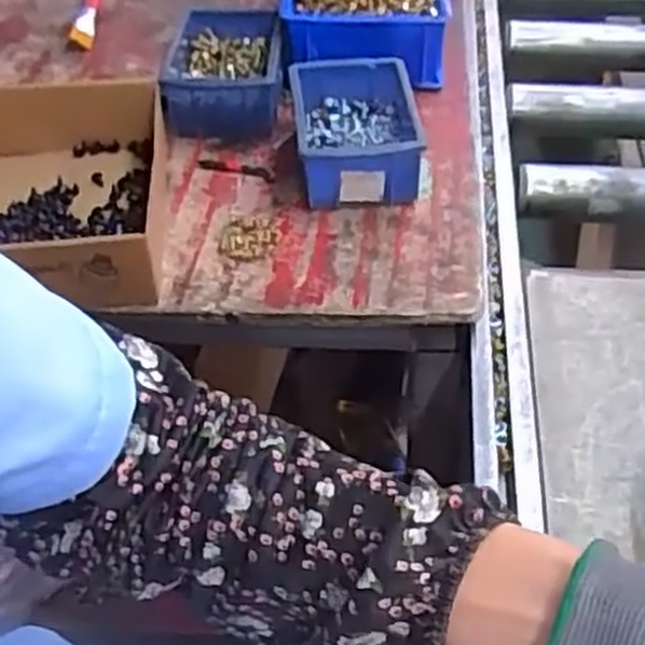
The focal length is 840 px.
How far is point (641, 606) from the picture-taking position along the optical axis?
0.796 feet

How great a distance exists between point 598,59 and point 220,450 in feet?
2.715

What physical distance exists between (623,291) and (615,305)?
2.0cm

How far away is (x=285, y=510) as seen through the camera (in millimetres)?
336

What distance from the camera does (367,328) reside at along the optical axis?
0.604 metres

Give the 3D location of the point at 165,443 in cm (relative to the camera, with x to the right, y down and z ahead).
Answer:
(-6.5, 5.2, 35.1)

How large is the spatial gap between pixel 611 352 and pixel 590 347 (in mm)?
15

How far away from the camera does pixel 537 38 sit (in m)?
1.016

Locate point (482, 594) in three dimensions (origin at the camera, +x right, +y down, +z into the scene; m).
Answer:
(0.057, 0.096, 0.282)

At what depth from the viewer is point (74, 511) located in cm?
35.8

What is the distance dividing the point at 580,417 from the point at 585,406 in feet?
0.036

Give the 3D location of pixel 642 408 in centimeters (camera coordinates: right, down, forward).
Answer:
(20.9, 5.7, 53.3)

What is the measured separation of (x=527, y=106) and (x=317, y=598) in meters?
0.696

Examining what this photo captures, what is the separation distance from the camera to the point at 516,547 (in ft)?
0.931

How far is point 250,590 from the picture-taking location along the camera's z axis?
1.140 ft

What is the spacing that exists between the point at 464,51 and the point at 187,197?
362 mm

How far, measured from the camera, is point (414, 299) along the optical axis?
0.592 metres

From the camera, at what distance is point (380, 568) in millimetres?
289
